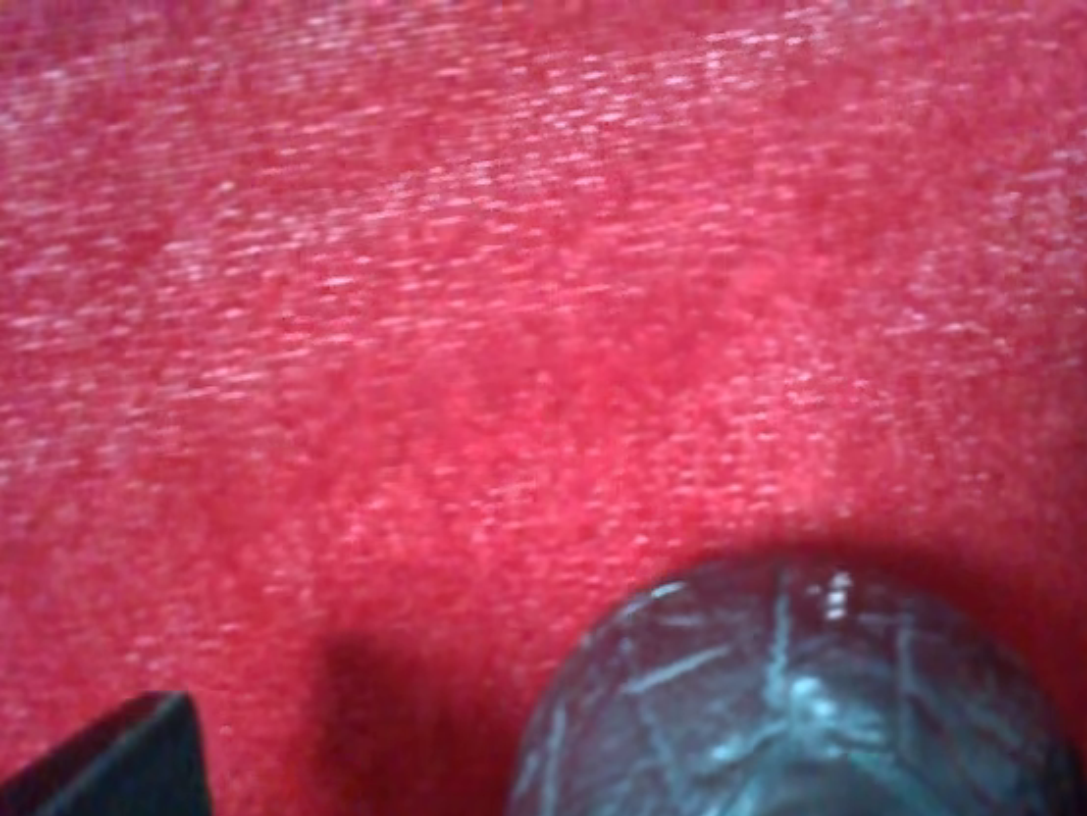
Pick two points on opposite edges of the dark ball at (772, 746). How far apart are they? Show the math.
Actual span ≈ 5.4 cm
Edge pixels: (520, 746), (1072, 746)
Span in the image = 1072 - 520 = 552 px
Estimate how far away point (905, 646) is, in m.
0.11
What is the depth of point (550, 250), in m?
0.14
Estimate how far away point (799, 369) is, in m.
0.14
